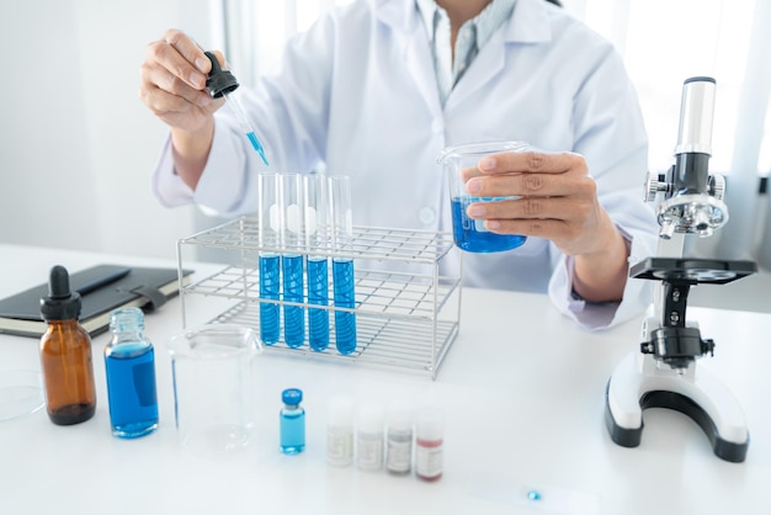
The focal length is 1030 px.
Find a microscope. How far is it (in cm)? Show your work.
Location: (671, 287)
Endpoints: (634, 446), (697, 77)
Size in the image = √((697 − 634)² + (446 − 77)²) = 374 px
Real size ≈ 23.1 cm
Distance from the camera = focal length × real size / size in the image = 1030 × 23.1 / 374 = 63.6 cm
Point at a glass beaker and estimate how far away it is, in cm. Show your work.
Location: (214, 387)
Endpoints: (213, 455), (214, 324)
Size in the image = √((214 − 213)² + (455 − 324)²) = 131 px
Real size ≈ 8.3 cm
Distance from the camera = focal length × real size / size in the image = 1030 × 8.3 / 131 = 65.3 cm
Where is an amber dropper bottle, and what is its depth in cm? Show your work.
Location: (65, 354)
Endpoints: (57, 265), (72, 424)
Size in the image = √((72 − 57)² + (424 − 265)²) = 160 px
Real size ≈ 10.1 cm
Distance from the camera = focal length × real size / size in the image = 1030 × 10.1 / 160 = 65.0 cm
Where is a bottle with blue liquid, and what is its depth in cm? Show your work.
Location: (131, 376)
Endpoints: (126, 308), (134, 437)
Size in the image = √((134 − 126)² + (437 − 308)²) = 129 px
Real size ≈ 8.1 cm
Distance from the camera = focal length × real size / size in the image = 1030 × 8.1 / 129 = 64.7 cm
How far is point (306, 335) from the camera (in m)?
0.772
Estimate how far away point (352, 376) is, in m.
0.729
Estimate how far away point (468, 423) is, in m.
0.668
